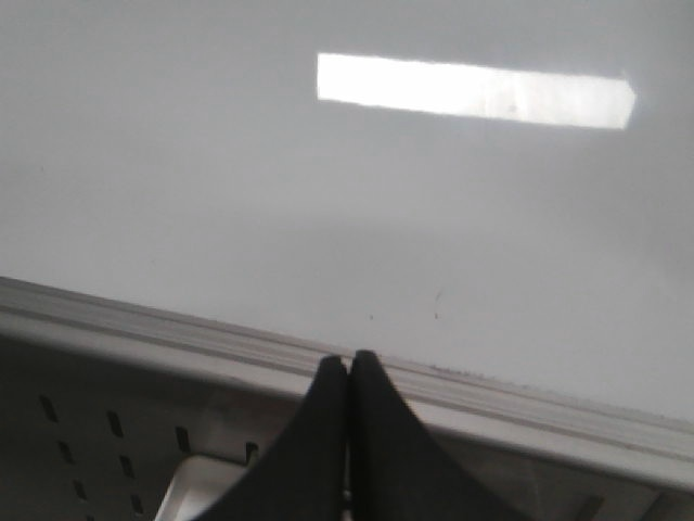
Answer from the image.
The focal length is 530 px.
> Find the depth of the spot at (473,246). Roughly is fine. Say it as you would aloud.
One hundred ninety-two millimetres
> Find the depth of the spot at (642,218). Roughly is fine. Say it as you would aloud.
One hundred ninety-three millimetres
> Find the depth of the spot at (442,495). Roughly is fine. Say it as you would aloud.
Sixty-six millimetres
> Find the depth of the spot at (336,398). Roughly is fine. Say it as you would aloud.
Ninety-two millimetres
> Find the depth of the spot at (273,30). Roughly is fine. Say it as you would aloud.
Two hundred five millimetres
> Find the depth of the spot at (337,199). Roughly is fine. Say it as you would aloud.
One hundred ninety-nine millimetres
